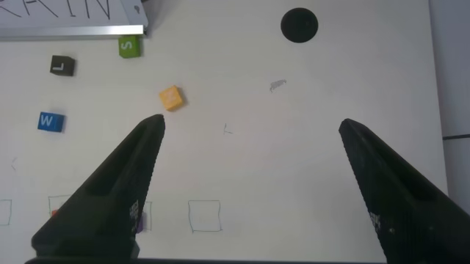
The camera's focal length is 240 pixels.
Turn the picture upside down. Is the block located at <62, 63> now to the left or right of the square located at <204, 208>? Right
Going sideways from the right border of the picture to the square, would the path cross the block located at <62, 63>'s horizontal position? No
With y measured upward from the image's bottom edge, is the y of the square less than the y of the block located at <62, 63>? Yes
